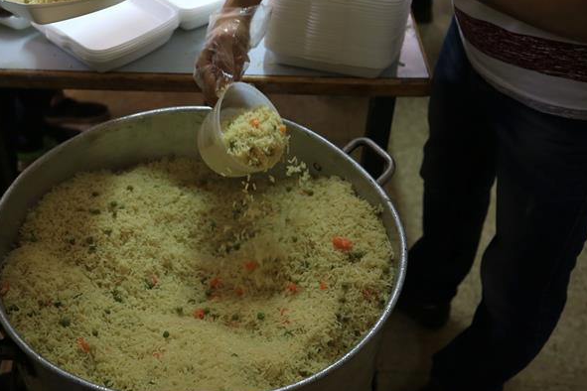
The wooden table at (177, 59) nearer to the lens than the plastic serving cup at (216, 129)? Format: JSON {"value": false}
The surface at (183, 55) nearer to the lens than the surface at (203, 237)? Format: JSON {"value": false}
The surface at (303, 157) nearer to the lens than the surface at (439, 327)? Format: JSON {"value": true}
What is the direct line distance between the wooden table at (177, 59) and the plastic serving cup at (216, 129)? In metres, please. Format: JSON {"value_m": 0.35}
